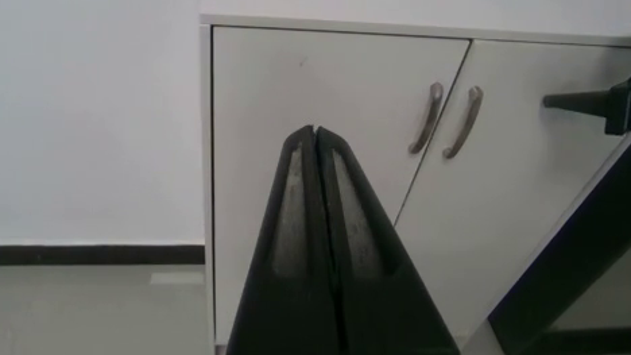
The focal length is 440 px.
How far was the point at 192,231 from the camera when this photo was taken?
865 mm

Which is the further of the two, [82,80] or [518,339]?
[518,339]

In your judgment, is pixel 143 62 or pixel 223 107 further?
pixel 143 62

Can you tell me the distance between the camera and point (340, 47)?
13.91 inches

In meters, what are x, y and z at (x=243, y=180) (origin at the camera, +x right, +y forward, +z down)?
(-0.072, 0.436, 0.002)

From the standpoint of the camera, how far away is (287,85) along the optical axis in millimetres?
369

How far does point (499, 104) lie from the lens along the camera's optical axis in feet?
1.41

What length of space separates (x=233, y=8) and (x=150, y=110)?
0.39 m

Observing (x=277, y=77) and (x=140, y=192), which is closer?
(x=277, y=77)

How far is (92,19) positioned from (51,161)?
0.901 feet

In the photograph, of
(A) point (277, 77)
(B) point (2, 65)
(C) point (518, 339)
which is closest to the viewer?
(A) point (277, 77)

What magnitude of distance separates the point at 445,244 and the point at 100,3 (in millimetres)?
544

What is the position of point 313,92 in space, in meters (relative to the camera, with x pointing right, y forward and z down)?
(-0.002, 0.379, -0.074)

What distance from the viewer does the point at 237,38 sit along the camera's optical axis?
1.077ft

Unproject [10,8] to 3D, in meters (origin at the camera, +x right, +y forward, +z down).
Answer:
(-0.394, 0.527, -0.217)

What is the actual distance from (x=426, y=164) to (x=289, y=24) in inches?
8.69

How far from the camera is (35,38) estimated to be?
1.827 feet

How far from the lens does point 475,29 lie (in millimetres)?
367

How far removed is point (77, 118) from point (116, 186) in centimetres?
15.3

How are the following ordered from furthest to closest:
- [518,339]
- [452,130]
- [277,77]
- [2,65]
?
[518,339]
[2,65]
[452,130]
[277,77]

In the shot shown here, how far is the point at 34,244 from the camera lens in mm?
827

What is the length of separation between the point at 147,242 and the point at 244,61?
0.64 metres

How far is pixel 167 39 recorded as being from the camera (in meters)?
0.58
